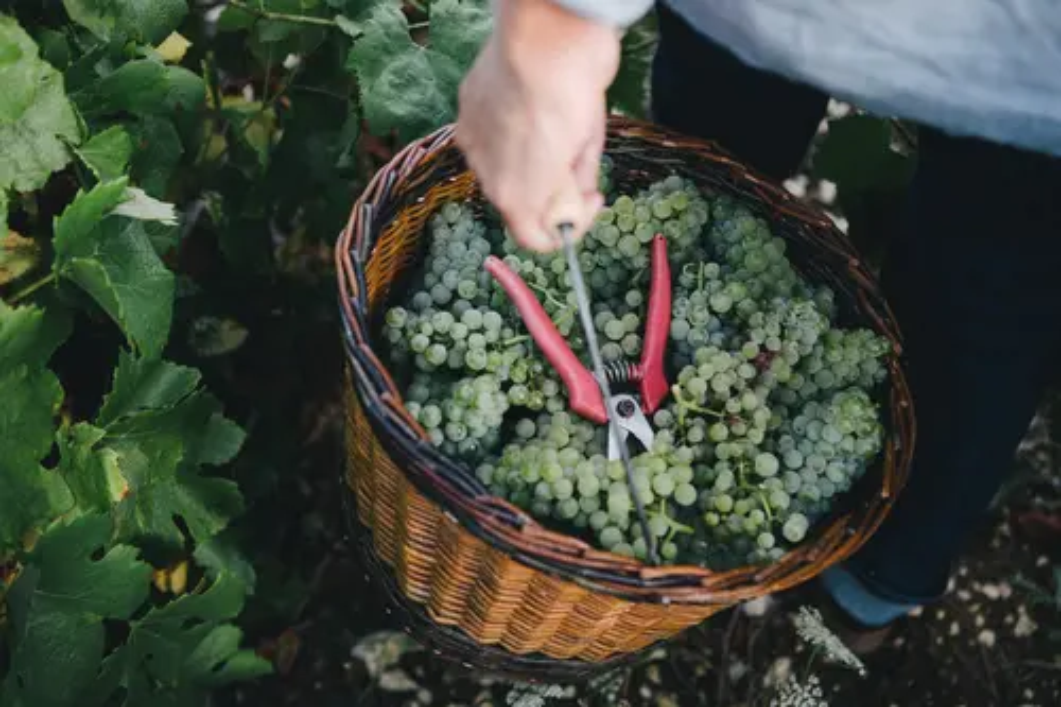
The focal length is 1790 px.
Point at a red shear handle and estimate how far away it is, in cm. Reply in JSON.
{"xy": [656, 330], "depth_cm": 146.3}
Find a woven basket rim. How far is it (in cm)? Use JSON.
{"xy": [514, 519], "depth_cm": 128.4}
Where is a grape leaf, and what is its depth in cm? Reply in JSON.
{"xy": [187, 642], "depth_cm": 145.7}
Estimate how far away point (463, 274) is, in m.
1.467
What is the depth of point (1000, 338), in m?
1.420
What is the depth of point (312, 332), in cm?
189.4
